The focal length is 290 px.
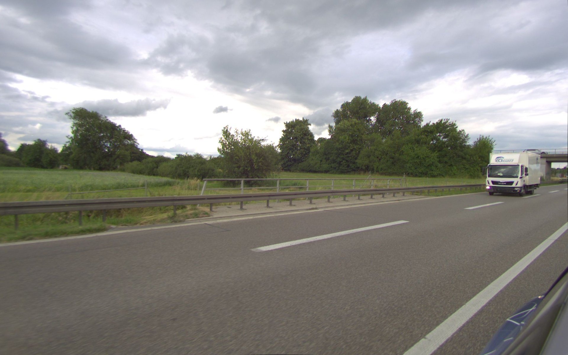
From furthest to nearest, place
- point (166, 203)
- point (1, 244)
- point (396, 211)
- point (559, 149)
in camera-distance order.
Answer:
point (559, 149), point (396, 211), point (166, 203), point (1, 244)

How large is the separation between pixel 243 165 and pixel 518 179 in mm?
28044

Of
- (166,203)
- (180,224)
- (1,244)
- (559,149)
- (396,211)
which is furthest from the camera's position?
(559,149)

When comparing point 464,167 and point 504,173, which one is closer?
point 504,173

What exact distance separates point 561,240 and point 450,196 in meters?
14.3

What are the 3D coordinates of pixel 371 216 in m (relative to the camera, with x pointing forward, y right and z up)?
(10.44, 3.23, -1.46)

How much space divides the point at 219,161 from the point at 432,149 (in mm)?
53923

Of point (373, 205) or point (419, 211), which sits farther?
point (373, 205)

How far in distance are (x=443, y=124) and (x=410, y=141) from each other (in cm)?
966

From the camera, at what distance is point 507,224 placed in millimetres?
8972

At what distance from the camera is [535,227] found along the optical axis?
867 centimetres

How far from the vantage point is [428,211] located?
12.2 metres

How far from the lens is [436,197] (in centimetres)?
1903

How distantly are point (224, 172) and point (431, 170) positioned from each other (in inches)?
2041

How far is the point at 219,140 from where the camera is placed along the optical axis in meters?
39.2

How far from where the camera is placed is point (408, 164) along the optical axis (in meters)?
73.9

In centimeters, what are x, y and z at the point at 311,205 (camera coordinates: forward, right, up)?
(1350, 142, -139)

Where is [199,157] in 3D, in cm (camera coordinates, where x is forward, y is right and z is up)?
(5919, -1630, 328)

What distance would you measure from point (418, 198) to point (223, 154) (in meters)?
26.6

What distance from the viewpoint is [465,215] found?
11345 mm

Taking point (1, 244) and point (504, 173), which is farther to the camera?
point (504, 173)

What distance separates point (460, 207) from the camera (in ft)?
44.6

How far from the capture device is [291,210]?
12.1 metres
